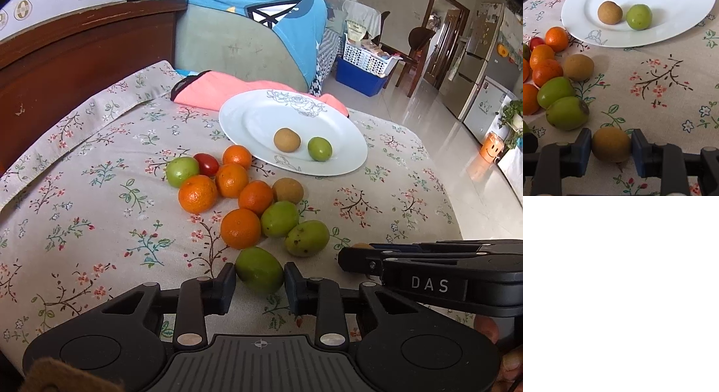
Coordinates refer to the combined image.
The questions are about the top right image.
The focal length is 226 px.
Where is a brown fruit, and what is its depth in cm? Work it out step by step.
Position in the image: (611, 144)
Edge pixels: (611, 126), (611, 162)
Size in pixels = 162 − 126 = 36 px
Actual size ≈ 2.2 cm
Distance = focal length × actual size / size in pixels = 226 × 2.2 / 36 = 13.8 cm
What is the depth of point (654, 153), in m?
0.099
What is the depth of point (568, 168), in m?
0.093
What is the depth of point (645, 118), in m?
0.182
